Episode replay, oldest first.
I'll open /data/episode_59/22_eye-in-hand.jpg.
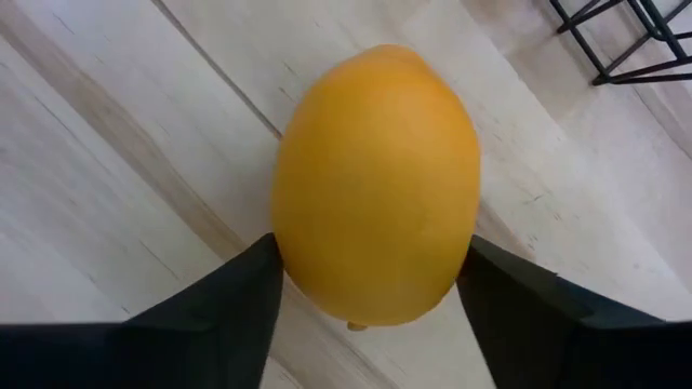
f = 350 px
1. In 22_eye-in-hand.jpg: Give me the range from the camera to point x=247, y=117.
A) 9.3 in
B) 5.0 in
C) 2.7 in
B) 5.0 in
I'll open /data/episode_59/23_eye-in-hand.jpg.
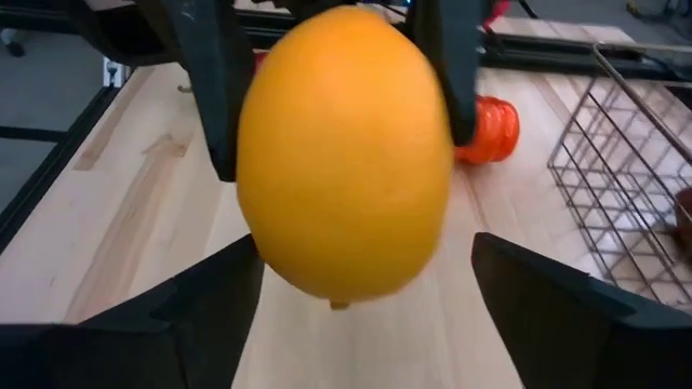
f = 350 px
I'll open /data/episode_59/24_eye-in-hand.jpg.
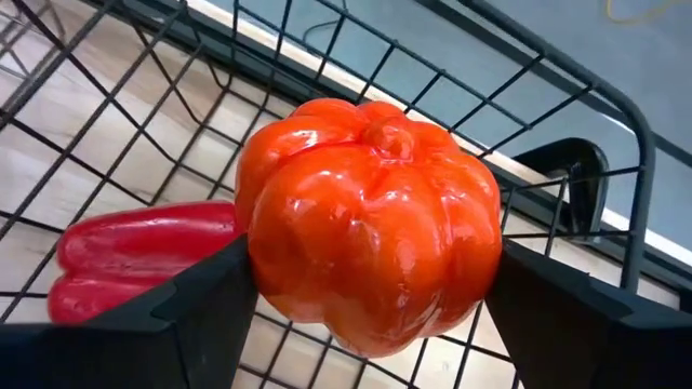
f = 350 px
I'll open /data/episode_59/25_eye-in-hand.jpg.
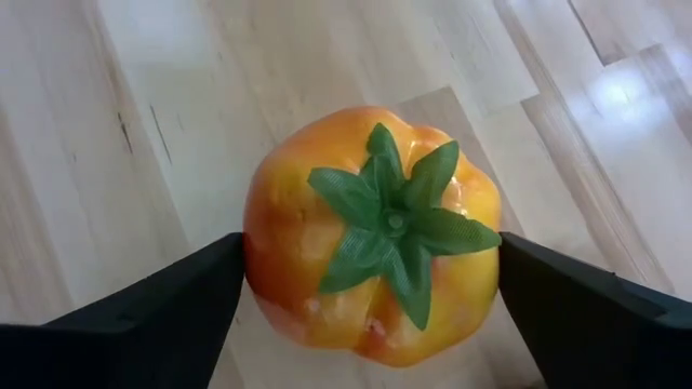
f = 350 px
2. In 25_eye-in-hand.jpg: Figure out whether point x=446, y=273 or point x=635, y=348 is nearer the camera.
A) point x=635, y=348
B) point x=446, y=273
A) point x=635, y=348
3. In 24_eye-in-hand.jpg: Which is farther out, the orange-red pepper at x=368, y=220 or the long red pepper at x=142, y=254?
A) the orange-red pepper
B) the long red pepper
B) the long red pepper
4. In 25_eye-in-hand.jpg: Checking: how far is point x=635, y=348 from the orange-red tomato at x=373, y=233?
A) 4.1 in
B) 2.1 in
B) 2.1 in
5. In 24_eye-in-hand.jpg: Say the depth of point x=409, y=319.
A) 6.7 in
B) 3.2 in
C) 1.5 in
B) 3.2 in
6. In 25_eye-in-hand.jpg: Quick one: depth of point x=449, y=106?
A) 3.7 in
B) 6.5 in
B) 6.5 in
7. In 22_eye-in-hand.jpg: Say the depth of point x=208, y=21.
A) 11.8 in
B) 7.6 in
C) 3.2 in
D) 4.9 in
D) 4.9 in
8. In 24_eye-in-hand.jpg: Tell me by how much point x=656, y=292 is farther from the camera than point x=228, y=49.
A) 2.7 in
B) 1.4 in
A) 2.7 in
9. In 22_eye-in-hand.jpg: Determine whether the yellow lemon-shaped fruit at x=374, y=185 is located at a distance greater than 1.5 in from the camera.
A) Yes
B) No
A) Yes
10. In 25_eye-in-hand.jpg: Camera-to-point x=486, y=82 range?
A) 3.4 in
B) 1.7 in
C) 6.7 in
C) 6.7 in
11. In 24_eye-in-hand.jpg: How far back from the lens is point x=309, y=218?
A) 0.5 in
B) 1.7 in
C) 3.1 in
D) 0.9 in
C) 3.1 in
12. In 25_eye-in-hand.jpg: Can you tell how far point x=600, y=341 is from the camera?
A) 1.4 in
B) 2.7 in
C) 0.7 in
B) 2.7 in
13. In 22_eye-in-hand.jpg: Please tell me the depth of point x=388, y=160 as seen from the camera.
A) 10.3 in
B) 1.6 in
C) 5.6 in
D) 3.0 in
D) 3.0 in
